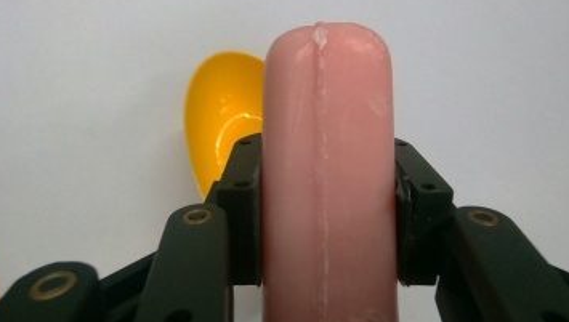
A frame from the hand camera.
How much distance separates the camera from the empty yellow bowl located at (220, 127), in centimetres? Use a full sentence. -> Looking through the camera, the empty yellow bowl located at (220, 127) is about 20.1 cm away.
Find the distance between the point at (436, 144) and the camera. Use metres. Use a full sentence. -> The depth of the point at (436, 144) is 0.252 m.
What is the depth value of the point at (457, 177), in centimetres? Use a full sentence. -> The z-distance from the camera to the point at (457, 177) is 24.6 cm.
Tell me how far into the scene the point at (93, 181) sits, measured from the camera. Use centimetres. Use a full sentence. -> The range from the camera to the point at (93, 181) is 22.3 cm.
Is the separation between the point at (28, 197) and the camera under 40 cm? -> Yep
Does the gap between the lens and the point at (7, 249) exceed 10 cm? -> Yep
